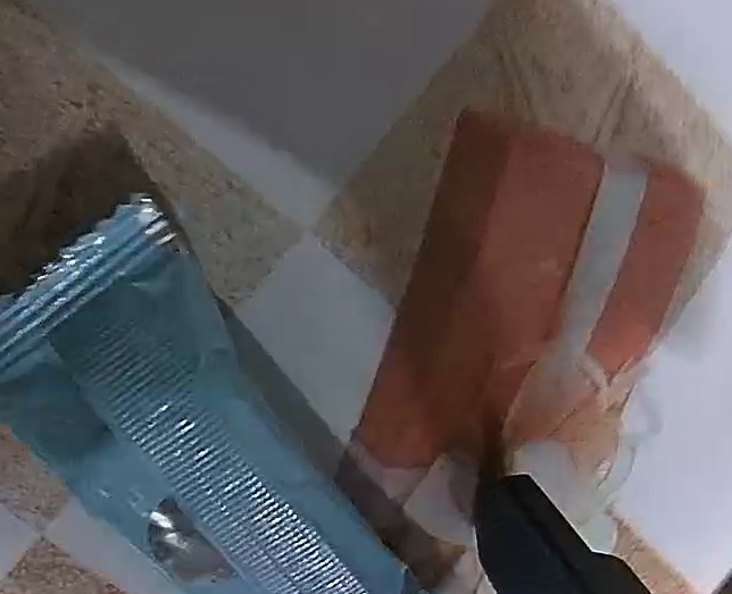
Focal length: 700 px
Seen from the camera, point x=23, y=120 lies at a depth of 8.6 cm.
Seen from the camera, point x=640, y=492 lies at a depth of 13.3 cm.
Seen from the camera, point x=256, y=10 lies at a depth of 9.1 cm.
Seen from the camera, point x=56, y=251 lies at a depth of 9.1 cm.
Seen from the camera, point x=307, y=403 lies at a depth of 10.8 cm.
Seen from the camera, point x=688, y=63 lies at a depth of 11.3 cm.
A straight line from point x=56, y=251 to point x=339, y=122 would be 4.5 cm long.
